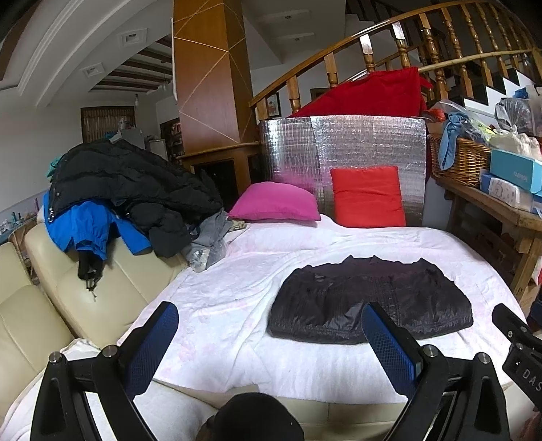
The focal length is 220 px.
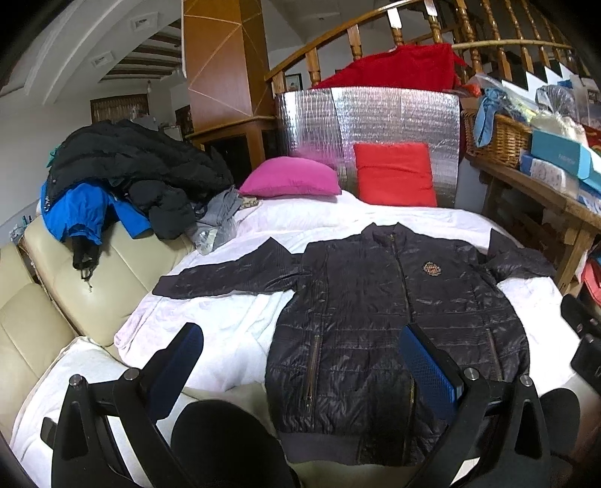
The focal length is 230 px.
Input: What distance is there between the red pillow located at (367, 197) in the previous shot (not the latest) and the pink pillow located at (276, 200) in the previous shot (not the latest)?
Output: about 501 millimeters
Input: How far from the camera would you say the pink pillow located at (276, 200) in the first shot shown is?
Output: about 959 millimeters
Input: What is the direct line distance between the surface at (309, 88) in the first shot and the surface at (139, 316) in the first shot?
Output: about 4383 millimeters
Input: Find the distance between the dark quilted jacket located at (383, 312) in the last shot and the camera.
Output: about 397 millimeters
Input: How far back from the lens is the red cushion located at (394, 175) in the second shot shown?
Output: about 977 millimeters
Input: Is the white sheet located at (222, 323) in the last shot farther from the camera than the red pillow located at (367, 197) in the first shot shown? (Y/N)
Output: N
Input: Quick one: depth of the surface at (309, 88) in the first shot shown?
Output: about 3707 millimeters
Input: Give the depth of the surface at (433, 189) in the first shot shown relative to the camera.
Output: about 1088 millimeters
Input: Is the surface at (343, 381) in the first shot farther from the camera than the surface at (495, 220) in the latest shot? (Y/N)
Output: N
